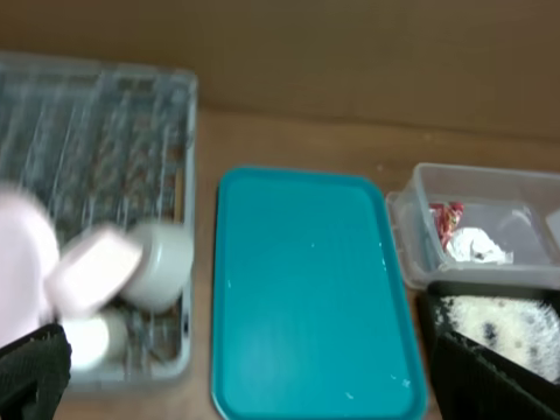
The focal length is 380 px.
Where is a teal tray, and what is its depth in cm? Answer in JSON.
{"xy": [316, 354], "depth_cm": 54.4}
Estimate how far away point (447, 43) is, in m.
0.648
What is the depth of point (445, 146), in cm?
82.0
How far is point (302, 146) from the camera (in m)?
0.753
